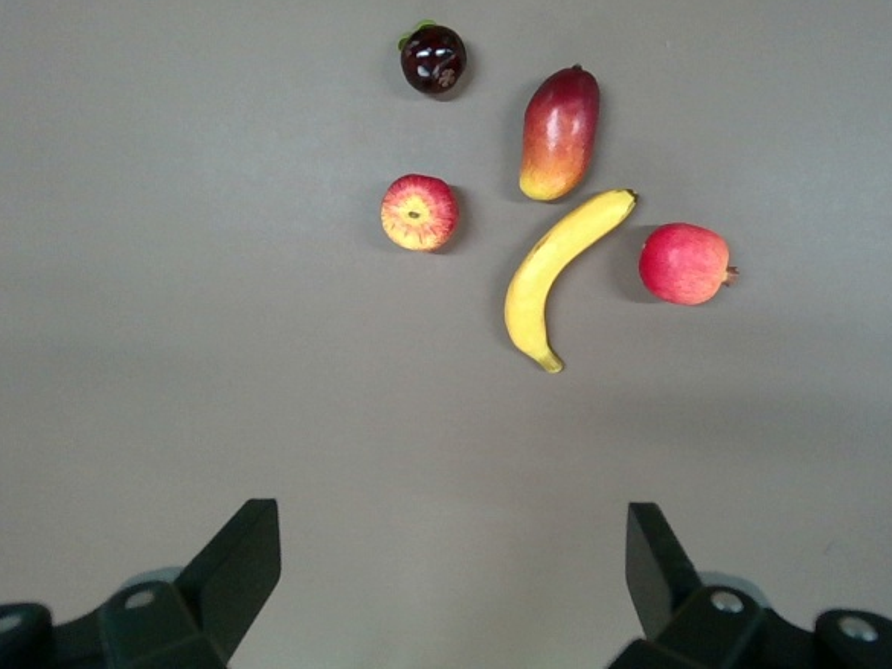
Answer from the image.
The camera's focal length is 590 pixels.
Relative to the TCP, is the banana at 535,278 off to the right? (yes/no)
Yes

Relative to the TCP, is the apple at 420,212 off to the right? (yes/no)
No

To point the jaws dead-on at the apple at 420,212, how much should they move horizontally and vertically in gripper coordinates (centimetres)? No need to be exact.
Left 5 centimetres and up 12 centimetres

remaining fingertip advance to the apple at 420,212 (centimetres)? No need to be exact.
38 centimetres

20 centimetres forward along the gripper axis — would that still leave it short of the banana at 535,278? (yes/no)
Yes

